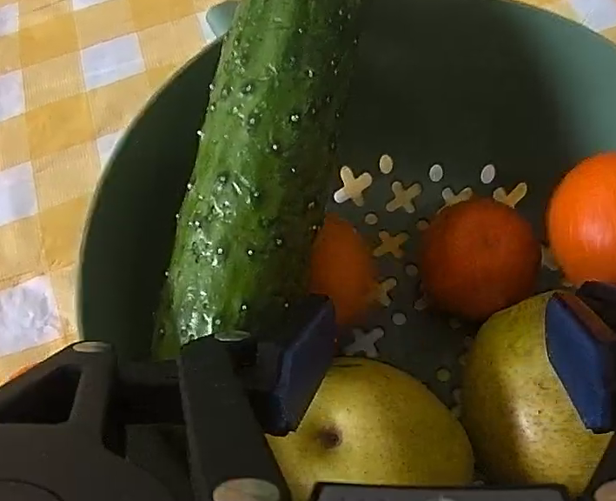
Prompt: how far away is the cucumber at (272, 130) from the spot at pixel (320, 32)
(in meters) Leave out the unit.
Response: 0.030

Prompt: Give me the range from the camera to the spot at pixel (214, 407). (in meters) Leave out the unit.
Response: 0.087

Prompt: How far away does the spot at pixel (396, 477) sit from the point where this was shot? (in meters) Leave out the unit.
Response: 0.151

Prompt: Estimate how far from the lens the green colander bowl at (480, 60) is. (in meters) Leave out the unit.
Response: 0.217

